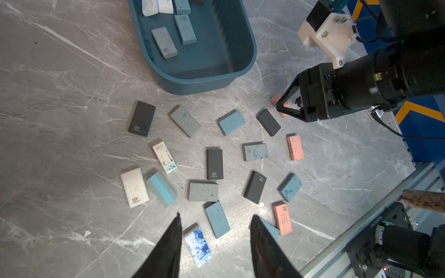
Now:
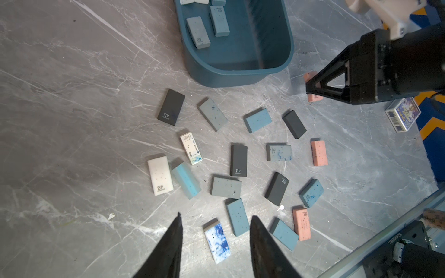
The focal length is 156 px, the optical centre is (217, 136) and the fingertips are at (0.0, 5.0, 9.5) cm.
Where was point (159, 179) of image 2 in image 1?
[133, 191]
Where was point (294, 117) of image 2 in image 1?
[268, 115]
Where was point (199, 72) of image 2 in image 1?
[165, 82]
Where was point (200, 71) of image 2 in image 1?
[165, 82]
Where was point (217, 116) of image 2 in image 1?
[189, 123]
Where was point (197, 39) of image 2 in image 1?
[163, 49]
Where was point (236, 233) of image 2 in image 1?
[216, 235]
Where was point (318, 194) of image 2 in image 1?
[296, 188]
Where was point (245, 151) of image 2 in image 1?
[220, 154]
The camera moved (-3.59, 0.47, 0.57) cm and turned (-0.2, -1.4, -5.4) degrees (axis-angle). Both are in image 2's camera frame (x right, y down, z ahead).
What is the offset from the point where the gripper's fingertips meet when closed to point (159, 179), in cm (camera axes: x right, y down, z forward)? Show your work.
Match in image 1: (133, 191)
Lens distortion: small
Corrected for the turn = (133, 191) rotated by (0.2, 1.4, 5.4) degrees = (133, 182)
Shift in x = 133 - 159 = -26 px
Pixels from centre = 133 - 217 = -84 px
Depth = (focal length * move right - pixels from centre * move ahead) / shift = (156 * (-3.59) - (-84) * 0.57) / (-26) = (-560.04 - (-47.88)) / (-26) = -512.16 / (-26) = 19.7 cm
Right of the camera ~ -7.4 cm
Down from the camera ~ 5.1 cm
Offset = (right, down, depth) - fingertips = (-7.4, 5.1, 19.7) - (0.0, 5.0, 9.5) = (-7.4, 0.1, 10.2) cm
Would the fingertips close on that exact spot? no
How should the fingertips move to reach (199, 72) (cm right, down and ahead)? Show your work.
Match in image 1: (165, 82)
Lens distortion: small
Corrected for the turn = (165, 82) rotated by (0.2, 1.4, 5.4) degrees = (174, 77)
Shift in x = 174 - 199 = -25 px
Pixels from centre = 174 - 217 = -43 px
Depth = (focal length * move right - pixels from centre * move ahead) / shift = (156 * (-3.59) - (-43) * 0.57) / (-25) = (-560.04 - (-24.51)) / (-25) = -535.53 / (-25) = 21.4 cm
Right of the camera ~ -2.5 cm
Down from the camera ~ -8.2 cm
Offset = (right, down, depth) - fingertips = (-2.5, -8.2, 21.4) - (0.0, 5.0, 9.5) = (-2.5, -13.2, 11.9) cm
Would the fingertips close on that exact spot? no
